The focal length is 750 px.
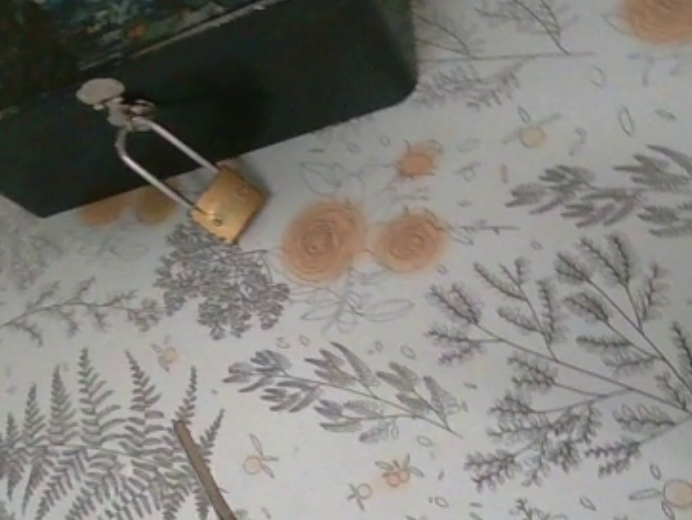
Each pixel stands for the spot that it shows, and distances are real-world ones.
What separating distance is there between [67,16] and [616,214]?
25.4cm

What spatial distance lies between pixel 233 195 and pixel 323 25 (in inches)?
3.48

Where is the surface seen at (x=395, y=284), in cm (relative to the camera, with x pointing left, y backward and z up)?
(-2.0, -31.7, -1.1)

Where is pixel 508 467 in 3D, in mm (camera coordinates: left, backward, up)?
(-58, -270, -75)

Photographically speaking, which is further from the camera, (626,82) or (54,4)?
(54,4)

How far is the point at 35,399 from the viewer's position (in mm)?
375

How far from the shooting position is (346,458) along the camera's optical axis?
0.295m

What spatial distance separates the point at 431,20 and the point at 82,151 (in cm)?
18.0

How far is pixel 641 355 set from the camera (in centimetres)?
26.8

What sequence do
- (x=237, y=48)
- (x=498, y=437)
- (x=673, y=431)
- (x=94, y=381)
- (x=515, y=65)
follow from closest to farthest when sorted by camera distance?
1. (x=673, y=431)
2. (x=498, y=437)
3. (x=237, y=48)
4. (x=515, y=65)
5. (x=94, y=381)

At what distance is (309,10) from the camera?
294mm

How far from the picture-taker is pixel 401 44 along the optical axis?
1.099 ft

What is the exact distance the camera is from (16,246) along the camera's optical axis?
1.407 feet

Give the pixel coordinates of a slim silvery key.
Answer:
(218,490)

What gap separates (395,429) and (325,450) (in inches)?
1.22

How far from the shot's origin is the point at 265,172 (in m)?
0.370

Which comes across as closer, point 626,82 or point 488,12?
point 626,82

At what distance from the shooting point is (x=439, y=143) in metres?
0.336
